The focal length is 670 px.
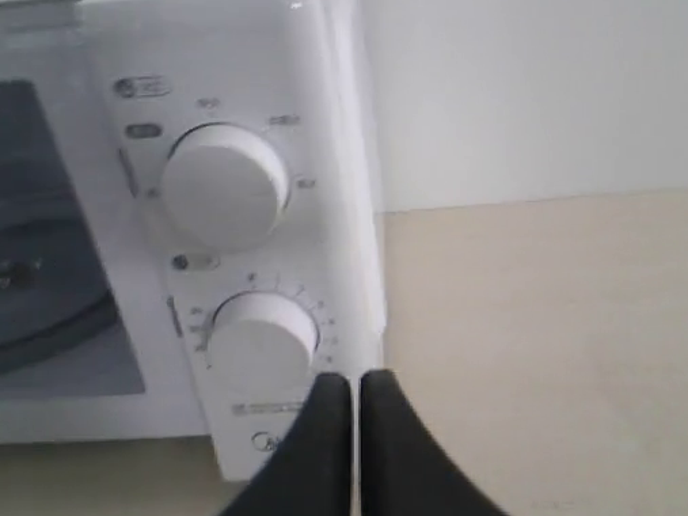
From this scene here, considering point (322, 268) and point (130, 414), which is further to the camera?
point (130, 414)

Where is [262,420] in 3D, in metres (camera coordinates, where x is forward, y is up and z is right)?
(0.314, -0.075, -0.038)

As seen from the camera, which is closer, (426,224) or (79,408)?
(79,408)

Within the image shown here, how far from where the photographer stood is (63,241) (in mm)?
506

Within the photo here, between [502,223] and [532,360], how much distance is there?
7.11 inches

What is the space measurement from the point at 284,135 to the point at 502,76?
1.147ft

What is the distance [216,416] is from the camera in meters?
0.314

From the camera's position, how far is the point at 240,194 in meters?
0.239

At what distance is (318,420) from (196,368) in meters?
0.214

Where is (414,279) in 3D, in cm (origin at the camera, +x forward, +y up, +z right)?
(51.4, -1.6, 5.4)

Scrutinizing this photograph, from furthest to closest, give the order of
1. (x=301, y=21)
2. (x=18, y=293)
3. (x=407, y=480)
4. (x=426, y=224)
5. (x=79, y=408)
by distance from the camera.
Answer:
1. (x=426, y=224)
2. (x=18, y=293)
3. (x=79, y=408)
4. (x=301, y=21)
5. (x=407, y=480)

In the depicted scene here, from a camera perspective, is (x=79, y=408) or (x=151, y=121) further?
(x=79, y=408)

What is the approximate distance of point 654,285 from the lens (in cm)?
47.1

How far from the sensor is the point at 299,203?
0.828 ft

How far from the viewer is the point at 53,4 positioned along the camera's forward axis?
0.244m

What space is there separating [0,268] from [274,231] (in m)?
0.312

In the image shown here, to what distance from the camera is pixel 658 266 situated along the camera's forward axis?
1.605 ft

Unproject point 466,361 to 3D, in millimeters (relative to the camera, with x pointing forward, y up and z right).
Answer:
(426, -66, 78)

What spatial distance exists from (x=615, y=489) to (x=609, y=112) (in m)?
0.331

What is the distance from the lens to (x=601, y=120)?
1.815 feet

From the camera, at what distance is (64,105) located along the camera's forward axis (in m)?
0.264

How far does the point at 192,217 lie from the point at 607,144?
0.432 m

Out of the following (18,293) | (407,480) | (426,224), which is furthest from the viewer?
(426,224)
